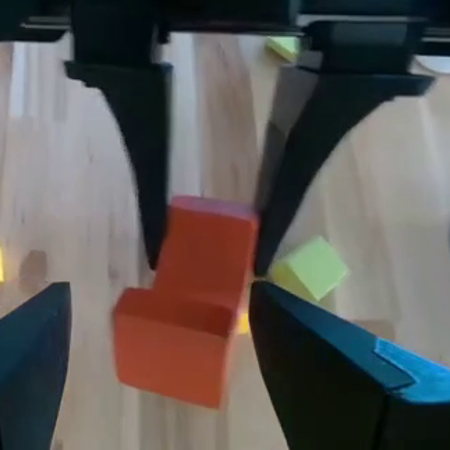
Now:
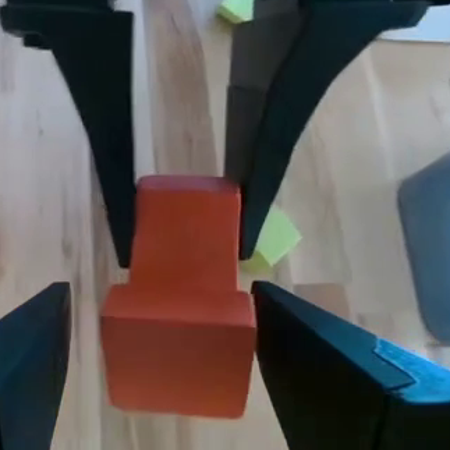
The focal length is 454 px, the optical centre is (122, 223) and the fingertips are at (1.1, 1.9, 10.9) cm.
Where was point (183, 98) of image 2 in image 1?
[230, 127]
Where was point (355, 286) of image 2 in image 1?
[405, 324]
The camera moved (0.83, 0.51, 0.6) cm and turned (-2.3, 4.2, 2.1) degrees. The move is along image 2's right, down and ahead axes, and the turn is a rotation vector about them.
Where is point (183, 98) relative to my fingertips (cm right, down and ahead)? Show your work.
In image 1: (230, 127)
Lens distortion: small
Corrected for the turn = (230, 127) rotated by (2.3, -4.2, -2.1) degrees = (192, 106)
Disparity in x = 192 - 183 = 9 px, too small to triangulate
Depth by eye ≈ 32.4 cm
Right of the camera = (x - centre x) × depth / focal length = (183 - 122) × 32.4 / 454 = 4.4 cm
Down from the camera = (y - centre y) × depth / focal length = (98 - 223) × 32.4 / 454 = -8.9 cm
Offset = (right, down, depth) - fingertips = (4.4, -8.9, 32.4) - (1.1, 1.9, 10.9) = (3.3, -10.8, 21.5) cm
Would the fingertips close on that exact spot? no
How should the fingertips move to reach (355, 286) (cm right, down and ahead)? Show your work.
In image 1: (405, 324)
Lens distortion: small
Corrected for the turn = (405, 324) rotated by (2.3, -4.2, -2.1) degrees = (362, 292)
Disparity in x = 362 - 355 = 7 px, too small to triangulate
Depth by eye ≈ 31.0 cm
Right of the camera = (x - centre x) × depth / focal length = (355 - 122) × 31.0 / 454 = 15.9 cm
Down from the camera = (y - centre y) × depth / focal length = (286 - 223) × 31.0 / 454 = 4.3 cm
Offset = (right, down, depth) - fingertips = (15.9, 4.3, 31.0) - (1.1, 1.9, 10.9) = (14.8, 2.4, 20.1) cm
Would the fingertips close on that exact spot? no
